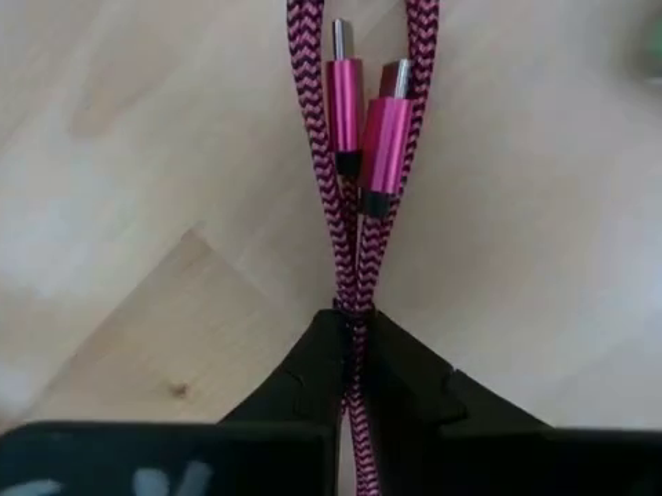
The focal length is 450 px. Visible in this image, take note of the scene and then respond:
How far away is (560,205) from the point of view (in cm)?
10.5

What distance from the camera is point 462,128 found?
10.0 cm

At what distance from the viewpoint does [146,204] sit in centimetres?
10.4

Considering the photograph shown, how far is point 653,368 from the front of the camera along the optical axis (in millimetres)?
118

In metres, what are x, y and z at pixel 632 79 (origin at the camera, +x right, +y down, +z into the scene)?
(0.062, -0.035, 0.098)

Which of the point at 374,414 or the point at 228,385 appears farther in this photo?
the point at 228,385

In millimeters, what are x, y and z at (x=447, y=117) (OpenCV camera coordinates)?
(25, -28, 99)

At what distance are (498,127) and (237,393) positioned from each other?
9.2 cm

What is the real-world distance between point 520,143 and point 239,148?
0.204 ft

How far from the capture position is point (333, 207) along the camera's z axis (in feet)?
0.31

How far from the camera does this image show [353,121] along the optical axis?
0.293 ft

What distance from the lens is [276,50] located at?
0.311 feet

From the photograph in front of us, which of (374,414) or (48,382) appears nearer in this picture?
(374,414)

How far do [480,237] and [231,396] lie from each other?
0.08 meters

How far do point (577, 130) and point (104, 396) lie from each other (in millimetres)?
135

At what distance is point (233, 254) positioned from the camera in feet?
0.35

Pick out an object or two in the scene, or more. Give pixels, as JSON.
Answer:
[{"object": "maroon braided cable", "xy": [353, 164]}]
